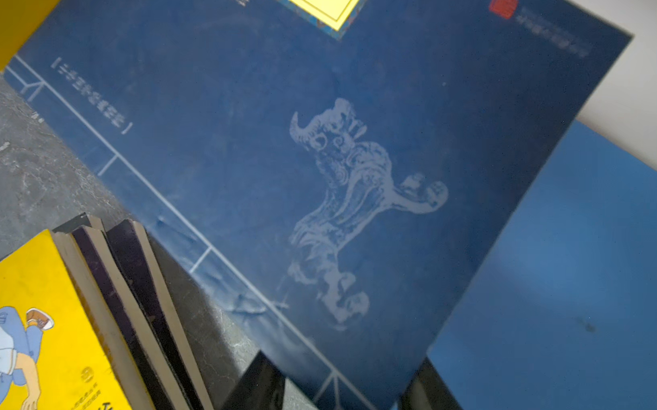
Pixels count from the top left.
Q: How far from the surface at 241,159 is the surface at 124,323 in centimeters?
A: 21.7
Q: Using depth, how far is the surface at 562,390 from the surface at 551,96 in centimeters?
A: 13.4
Q: I'd like to know the distance between the surface at 356,289 and the surface at 425,200. Answer in centimeters.
A: 3.0
Q: What's the range from the camera to the surface at 628,107 in centimeters?
A: 24.7
Q: From this vantage point, how far off is the surface at 124,323 in centimeters?
A: 22.3
Q: how far away is the surface at 551,96 from the camera in this shot
Answer in centimeters.
A: 7.4
Q: How far is the surface at 562,390 beyond the surface at 425,200 as seen from the camera in centimeters?
A: 5.4
